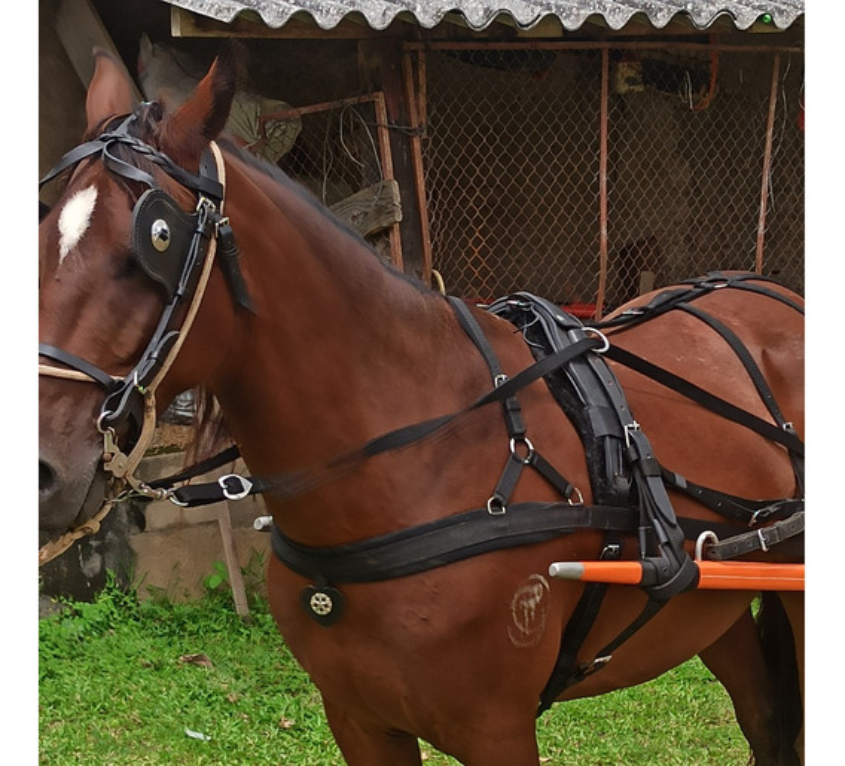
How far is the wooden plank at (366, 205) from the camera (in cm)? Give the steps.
Opposite edges: (335, 214), (397, 183)
Physical size ~ 35.3 cm
Size in the image = sqrt((397 - 335)**2 + (214 - 183)**2) = 69 px
Focal length ~ 1070 px
Distance from the camera = focal length * physical size / size in the image = 1070 * 35.3 / 69 = 547.4 cm
